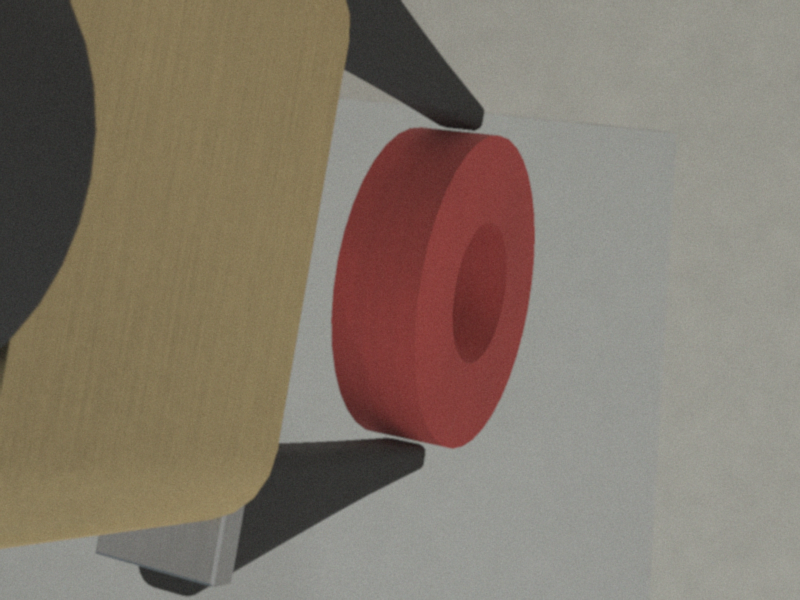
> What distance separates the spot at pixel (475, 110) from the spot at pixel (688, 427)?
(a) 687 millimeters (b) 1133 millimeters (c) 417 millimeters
b
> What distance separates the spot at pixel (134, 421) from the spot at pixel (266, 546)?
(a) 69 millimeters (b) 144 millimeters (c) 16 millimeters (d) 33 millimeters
a
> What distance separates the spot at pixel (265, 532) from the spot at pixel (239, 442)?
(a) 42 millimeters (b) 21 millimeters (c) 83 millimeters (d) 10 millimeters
a
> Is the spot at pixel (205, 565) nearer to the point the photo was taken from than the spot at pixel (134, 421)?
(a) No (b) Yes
a
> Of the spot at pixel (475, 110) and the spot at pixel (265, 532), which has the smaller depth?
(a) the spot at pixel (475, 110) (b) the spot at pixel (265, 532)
b
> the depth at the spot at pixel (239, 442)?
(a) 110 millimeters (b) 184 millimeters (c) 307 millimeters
b
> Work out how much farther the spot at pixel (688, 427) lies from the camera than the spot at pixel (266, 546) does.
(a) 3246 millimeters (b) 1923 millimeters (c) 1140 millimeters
c
